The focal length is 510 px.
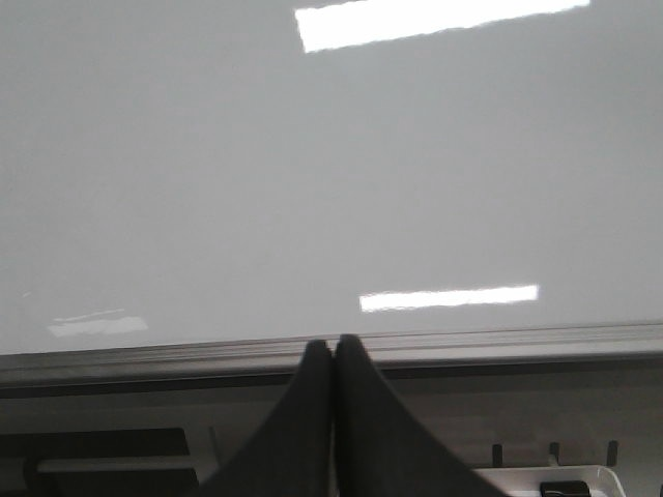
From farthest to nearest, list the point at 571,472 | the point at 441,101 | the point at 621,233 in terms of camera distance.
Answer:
1. the point at 571,472
2. the point at 441,101
3. the point at 621,233

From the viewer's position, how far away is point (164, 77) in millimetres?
361

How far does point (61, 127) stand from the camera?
0.366m

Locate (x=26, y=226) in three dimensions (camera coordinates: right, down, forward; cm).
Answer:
(-21.5, -0.8, 35.6)

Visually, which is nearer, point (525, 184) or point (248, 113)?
point (525, 184)

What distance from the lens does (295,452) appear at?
0.233 ft

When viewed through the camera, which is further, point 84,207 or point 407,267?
point 84,207

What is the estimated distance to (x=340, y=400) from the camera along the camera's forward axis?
89mm

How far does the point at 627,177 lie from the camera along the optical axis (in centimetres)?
30.4

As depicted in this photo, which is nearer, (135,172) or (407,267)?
(407,267)

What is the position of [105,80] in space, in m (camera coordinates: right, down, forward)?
(-0.166, -0.113, 0.368)

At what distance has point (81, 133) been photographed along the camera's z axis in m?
0.363

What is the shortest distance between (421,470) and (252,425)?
12.88 inches

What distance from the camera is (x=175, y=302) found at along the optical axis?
0.330m

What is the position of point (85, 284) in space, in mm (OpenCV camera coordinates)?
(-167, 31, 342)

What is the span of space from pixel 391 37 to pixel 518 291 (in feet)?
0.603

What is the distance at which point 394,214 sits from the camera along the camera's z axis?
320mm

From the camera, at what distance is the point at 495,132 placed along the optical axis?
32.0cm

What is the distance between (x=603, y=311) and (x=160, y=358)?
10.60 inches

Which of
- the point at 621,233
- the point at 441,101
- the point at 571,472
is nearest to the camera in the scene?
the point at 621,233

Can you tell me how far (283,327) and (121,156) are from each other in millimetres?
166

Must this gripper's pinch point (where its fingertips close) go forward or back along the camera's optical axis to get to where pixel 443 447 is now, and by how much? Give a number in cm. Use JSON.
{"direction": "back", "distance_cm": 4.4}

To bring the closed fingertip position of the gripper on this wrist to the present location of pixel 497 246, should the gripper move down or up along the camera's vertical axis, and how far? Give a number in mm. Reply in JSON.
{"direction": "up", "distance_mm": 26}

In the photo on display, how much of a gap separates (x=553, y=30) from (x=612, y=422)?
26.3 cm

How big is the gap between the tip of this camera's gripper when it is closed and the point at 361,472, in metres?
0.051

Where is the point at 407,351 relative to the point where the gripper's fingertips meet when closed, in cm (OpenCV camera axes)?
(4.2, 3.6, 18.5)

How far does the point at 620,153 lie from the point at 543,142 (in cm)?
4.4
